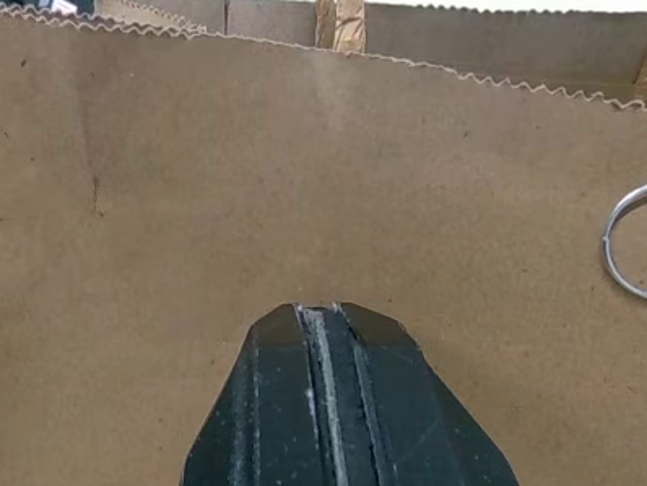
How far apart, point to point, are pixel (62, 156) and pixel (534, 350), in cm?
8.6
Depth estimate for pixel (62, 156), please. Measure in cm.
10.7
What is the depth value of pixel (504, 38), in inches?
9.5
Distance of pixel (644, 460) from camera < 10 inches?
Yes.
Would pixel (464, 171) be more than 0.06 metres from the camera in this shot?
Yes.
